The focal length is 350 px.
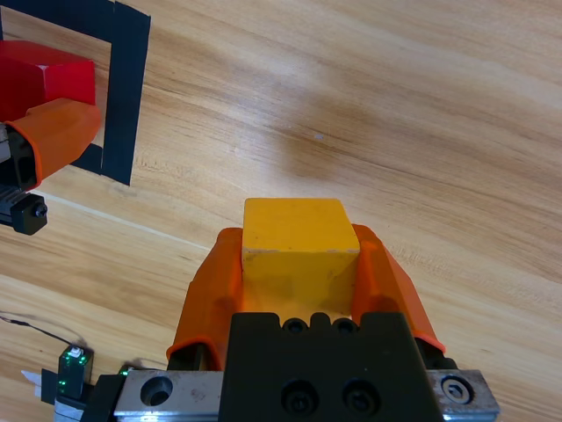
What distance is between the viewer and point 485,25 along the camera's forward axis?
16.4 cm

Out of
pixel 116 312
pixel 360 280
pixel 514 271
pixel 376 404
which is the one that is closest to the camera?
pixel 376 404

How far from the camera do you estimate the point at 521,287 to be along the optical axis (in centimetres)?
23.0

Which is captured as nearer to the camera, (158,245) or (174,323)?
(158,245)

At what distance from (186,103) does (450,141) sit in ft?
0.496

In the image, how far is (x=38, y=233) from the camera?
0.254m

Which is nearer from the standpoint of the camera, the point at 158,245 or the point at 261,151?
the point at 261,151

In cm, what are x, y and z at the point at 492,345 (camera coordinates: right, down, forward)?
(15.9, 9.5, 25.6)

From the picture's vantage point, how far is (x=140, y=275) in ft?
0.861

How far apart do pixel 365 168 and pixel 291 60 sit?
0.074 meters

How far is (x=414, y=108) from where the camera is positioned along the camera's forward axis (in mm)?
185

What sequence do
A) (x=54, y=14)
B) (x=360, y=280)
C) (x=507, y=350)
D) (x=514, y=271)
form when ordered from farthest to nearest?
1. (x=507, y=350)
2. (x=514, y=271)
3. (x=54, y=14)
4. (x=360, y=280)

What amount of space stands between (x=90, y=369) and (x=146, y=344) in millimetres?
71

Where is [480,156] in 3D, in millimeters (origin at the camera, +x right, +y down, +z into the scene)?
(113, -35, 193)

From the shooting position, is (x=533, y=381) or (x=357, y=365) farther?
(x=533, y=381)

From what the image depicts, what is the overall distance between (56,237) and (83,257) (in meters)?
0.024

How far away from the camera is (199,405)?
7.2 centimetres

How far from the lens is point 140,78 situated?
19.4 cm

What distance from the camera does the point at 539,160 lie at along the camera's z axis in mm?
190

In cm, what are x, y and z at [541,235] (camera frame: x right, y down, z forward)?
(16.1, 1.0, 21.0)

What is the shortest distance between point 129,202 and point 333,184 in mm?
137

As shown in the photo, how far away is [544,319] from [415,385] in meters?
0.239

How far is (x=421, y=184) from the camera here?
204 millimetres
